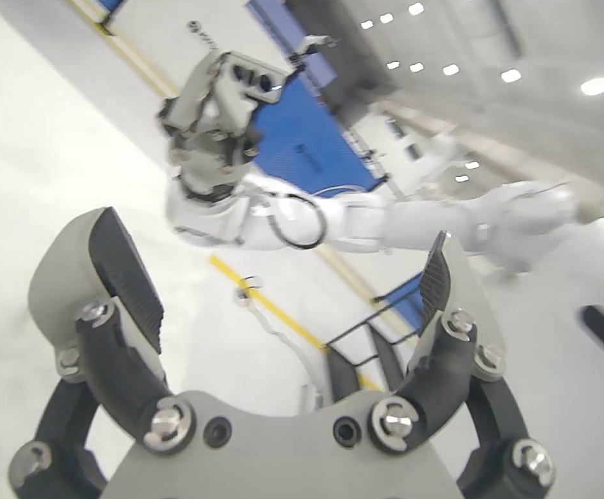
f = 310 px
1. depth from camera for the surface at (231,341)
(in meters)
1.62
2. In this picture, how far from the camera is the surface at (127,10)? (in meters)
2.33
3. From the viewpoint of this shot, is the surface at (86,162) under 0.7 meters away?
Yes
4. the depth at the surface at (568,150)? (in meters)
4.68
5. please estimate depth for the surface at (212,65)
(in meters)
0.20
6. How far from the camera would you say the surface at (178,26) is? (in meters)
2.44
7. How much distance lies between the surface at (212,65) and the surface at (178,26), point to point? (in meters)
3.06
